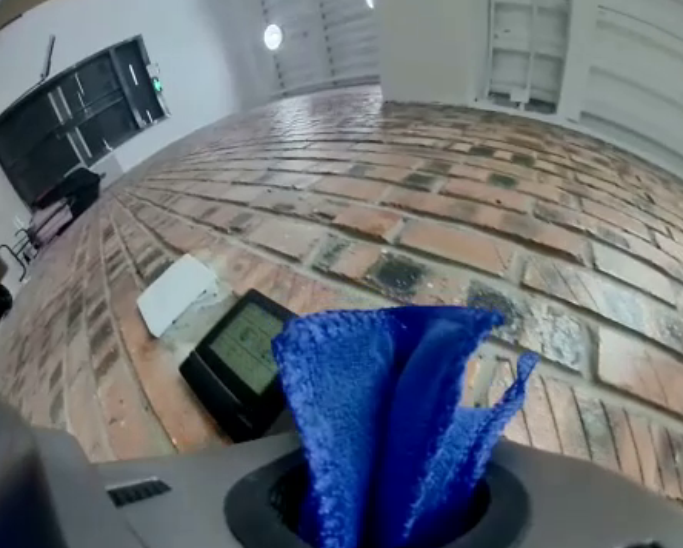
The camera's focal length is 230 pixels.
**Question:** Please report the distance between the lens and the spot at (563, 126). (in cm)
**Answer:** Somewhere near 51.7 cm.

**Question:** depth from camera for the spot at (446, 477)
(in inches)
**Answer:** About 1.9 in from the camera.

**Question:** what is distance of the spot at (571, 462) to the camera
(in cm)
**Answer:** The spot at (571, 462) sits about 3.7 cm away.

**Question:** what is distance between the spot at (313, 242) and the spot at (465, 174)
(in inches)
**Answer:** Best guess: 9.6 in.

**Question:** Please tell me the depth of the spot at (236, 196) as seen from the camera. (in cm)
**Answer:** Around 41.8 cm.

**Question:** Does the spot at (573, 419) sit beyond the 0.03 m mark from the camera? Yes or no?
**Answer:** Yes.

